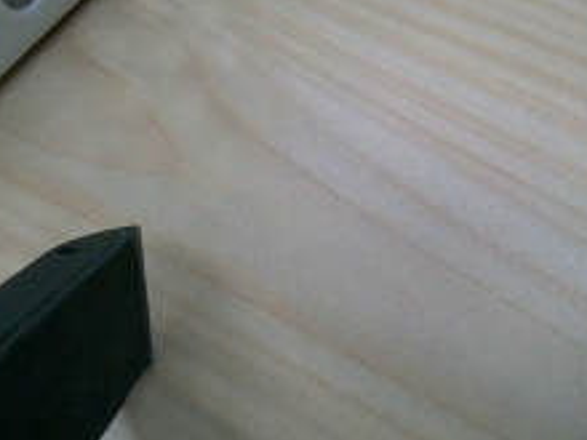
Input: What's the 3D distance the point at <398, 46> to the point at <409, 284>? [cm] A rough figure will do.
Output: It's about 5 cm.
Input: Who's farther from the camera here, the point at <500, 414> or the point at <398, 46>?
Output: The point at <398, 46> is further.
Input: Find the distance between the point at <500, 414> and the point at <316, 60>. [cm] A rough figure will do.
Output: They're about 8 cm apart.
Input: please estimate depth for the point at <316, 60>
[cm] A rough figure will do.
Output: It's 12 cm away.
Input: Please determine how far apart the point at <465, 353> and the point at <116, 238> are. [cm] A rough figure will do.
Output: My estimate is 6 cm.
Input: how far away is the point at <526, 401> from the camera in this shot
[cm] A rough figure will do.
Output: I'd say 9 cm.
